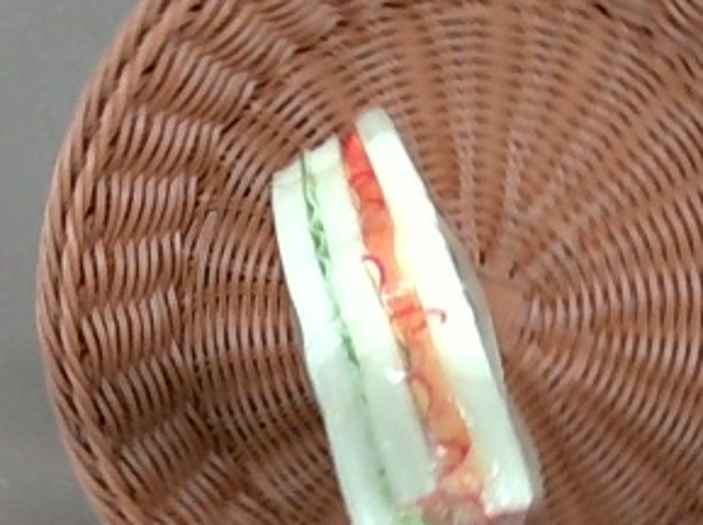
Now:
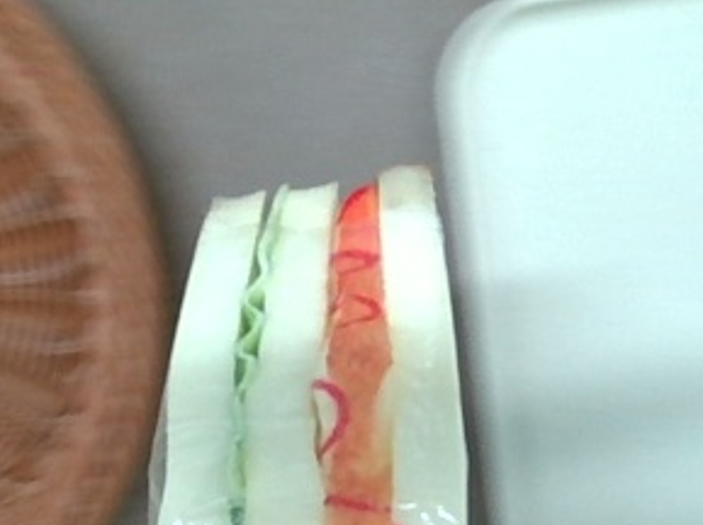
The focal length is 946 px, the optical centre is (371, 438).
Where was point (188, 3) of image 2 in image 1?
out of view
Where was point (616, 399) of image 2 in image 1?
out of view
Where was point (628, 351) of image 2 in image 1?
out of view
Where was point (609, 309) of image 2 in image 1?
out of view
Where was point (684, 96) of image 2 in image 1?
out of view
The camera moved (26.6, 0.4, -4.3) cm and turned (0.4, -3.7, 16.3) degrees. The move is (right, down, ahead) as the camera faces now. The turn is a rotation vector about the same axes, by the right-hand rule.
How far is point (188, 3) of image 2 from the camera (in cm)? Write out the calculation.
Same point in image 1: out of view, so can't triangulate
Depth ≈ 36.4 cm
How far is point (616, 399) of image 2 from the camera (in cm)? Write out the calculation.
Same point in image 1: out of view, so can't triangulate
Depth ≈ 39.0 cm
